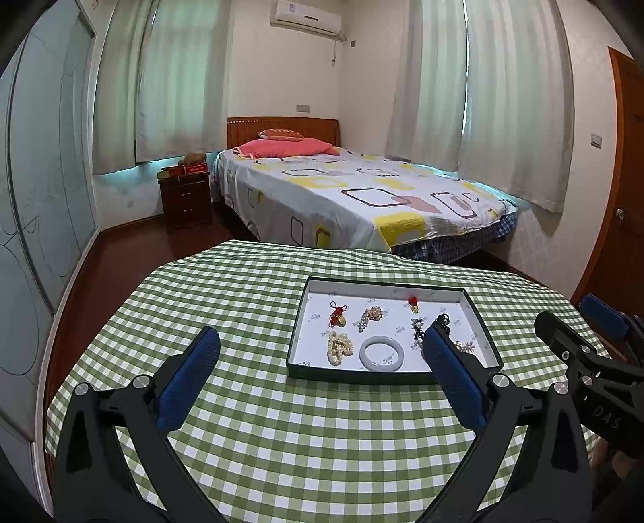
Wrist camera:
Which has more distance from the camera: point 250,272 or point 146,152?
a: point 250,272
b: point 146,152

b

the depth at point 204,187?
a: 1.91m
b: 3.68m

a

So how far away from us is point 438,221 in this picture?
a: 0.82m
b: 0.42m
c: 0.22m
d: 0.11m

a

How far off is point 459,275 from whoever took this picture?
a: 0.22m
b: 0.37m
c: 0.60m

c

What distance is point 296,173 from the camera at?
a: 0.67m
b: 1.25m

b

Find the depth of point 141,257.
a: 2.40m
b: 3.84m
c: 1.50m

c

